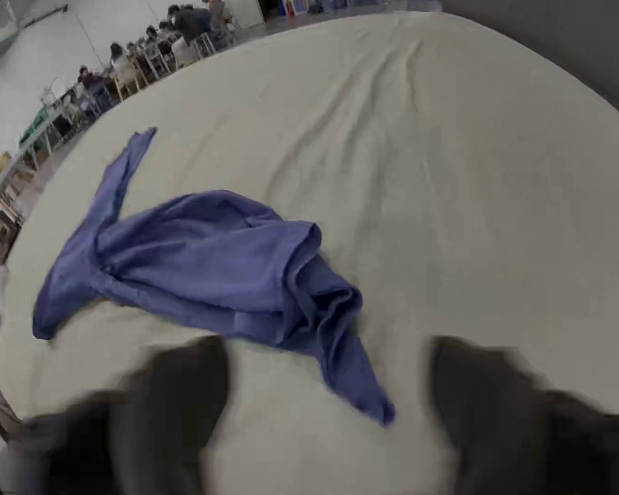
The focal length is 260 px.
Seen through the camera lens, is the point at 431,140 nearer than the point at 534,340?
No

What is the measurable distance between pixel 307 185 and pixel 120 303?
26.8cm

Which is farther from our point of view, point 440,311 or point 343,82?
point 343,82

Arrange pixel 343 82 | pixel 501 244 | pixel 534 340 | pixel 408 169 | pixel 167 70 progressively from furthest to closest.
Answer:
pixel 167 70 → pixel 343 82 → pixel 408 169 → pixel 501 244 → pixel 534 340

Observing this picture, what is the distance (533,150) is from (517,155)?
3.2 cm

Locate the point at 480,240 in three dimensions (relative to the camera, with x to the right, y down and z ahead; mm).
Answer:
(146, -4, 190)

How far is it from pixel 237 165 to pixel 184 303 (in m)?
0.195

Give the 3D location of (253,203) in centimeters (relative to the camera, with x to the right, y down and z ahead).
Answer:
(-5.8, -4.5, 26.3)

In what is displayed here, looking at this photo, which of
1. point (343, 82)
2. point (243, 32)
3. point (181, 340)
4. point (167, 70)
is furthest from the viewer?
point (243, 32)

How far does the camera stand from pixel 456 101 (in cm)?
29.8

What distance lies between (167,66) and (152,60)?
0.446 metres

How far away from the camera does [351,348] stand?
0.578 feet

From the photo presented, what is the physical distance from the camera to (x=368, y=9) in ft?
12.044

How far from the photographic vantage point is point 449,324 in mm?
167

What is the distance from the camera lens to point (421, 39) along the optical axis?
483 millimetres

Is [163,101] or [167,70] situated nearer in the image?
[163,101]

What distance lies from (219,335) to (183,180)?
253 millimetres

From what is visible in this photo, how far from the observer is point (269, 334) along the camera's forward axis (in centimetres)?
19.8

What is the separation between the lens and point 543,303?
0.147m

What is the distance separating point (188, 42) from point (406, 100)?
16.229 ft

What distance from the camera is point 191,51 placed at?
3.396m

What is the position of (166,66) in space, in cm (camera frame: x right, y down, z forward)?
(-296.8, -353.1, 383.4)

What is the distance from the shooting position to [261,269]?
21.9 cm
